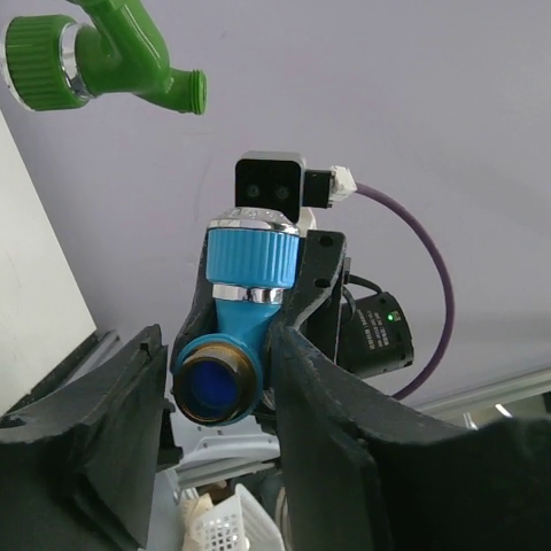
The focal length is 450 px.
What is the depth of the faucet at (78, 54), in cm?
17.8
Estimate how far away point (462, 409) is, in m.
0.713
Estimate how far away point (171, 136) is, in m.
0.687
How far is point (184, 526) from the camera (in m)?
0.748
